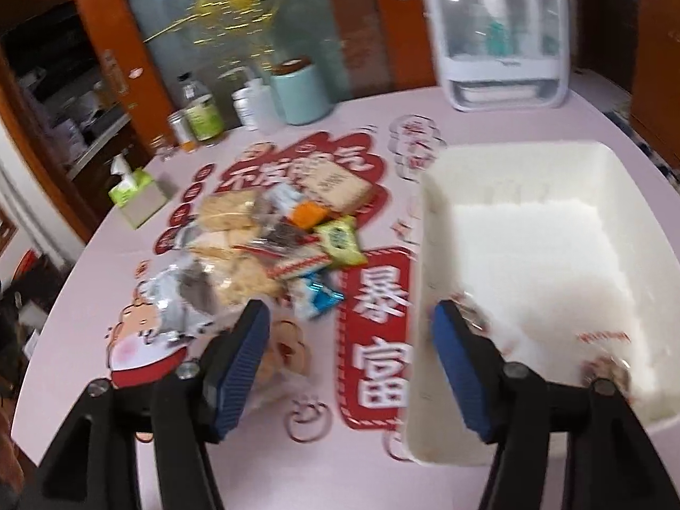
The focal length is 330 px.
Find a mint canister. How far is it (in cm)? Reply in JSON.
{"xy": [299, 96], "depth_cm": 65.1}
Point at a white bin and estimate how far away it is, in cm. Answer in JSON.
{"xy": [605, 173], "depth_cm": 30.2}
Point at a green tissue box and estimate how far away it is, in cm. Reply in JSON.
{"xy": [134, 194], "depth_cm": 54.4}
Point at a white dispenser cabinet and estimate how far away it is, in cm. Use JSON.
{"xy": [501, 34], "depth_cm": 48.1}
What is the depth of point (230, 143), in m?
0.737
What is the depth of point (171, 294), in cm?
33.4
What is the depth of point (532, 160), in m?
0.337
